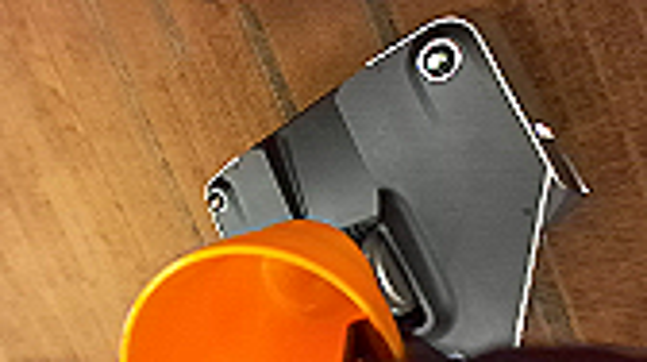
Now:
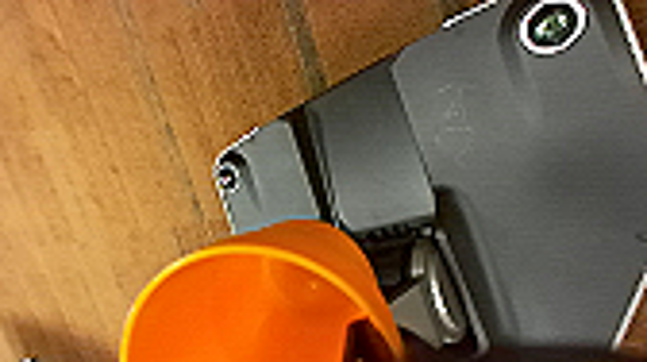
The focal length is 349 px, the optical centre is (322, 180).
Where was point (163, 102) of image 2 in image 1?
[159, 141]
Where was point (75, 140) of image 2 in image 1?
[80, 183]
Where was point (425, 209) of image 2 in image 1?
[373, 208]
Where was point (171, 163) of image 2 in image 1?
[170, 195]
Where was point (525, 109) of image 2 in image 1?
[433, 123]
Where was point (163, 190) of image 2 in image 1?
[165, 221]
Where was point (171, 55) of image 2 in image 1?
[163, 100]
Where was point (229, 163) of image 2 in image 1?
[217, 189]
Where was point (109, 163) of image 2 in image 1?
[114, 201]
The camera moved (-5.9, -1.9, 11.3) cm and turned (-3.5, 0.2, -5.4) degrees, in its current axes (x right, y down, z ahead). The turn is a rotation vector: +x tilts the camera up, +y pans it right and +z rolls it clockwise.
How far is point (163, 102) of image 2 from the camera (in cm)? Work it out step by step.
Same point in image 1: (159, 141)
Lens distortion: small
Corrected for the turn = (159, 141) rotated by (3.5, -0.2, 5.4) degrees = (161, 104)
Parallax in x = 161 - 163 = -2 px, too small to triangulate
Estimated depth: about 114.2 cm
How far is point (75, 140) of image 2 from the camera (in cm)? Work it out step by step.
Same point in image 1: (80, 183)
Lens distortion: small
Corrected for the turn = (80, 183) rotated by (3.5, -0.2, 5.4) degrees = (79, 139)
Parallax in x = 79 - 75 = 4 px, too small to triangulate
Estimated depth: about 153.7 cm
